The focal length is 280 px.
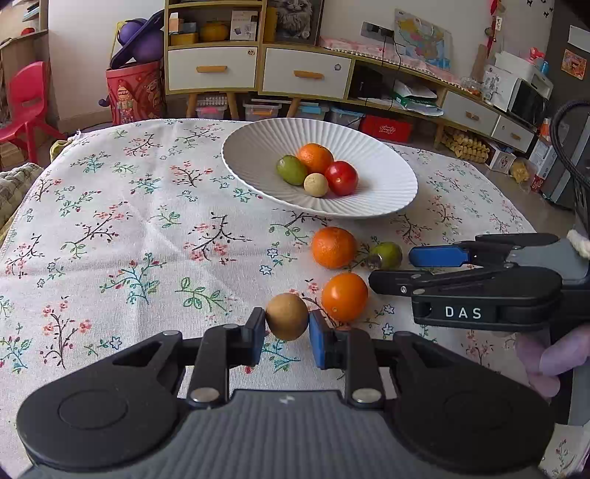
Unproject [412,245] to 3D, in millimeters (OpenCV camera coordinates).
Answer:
(129, -7, 261)

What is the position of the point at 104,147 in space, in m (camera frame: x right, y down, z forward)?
(-0.258, -0.148, 0.304)

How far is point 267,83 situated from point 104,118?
93.9 cm

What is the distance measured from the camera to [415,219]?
297 mm

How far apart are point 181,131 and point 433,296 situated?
0.384 metres

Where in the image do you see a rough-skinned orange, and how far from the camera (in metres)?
(334,247), 0.209 metres

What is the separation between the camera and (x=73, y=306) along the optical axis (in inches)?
6.37

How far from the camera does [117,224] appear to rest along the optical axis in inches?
8.81

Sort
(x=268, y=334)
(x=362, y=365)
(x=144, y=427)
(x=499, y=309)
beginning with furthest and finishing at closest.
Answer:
(x=268, y=334) > (x=499, y=309) > (x=362, y=365) > (x=144, y=427)

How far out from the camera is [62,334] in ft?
0.471

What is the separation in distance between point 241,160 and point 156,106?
1.081m

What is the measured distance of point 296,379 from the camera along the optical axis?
0.520 ft

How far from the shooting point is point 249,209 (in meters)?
0.261

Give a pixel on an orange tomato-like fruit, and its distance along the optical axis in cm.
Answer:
(344, 297), 18.1 cm

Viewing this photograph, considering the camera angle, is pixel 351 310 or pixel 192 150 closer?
pixel 351 310

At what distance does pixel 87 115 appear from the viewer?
1089mm

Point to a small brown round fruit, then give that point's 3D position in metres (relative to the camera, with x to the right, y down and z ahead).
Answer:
(287,316), at (0.000, 0.035, 0.148)

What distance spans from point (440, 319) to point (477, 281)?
3.0cm

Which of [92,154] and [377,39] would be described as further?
[377,39]

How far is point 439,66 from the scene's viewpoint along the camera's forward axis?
112.5 cm
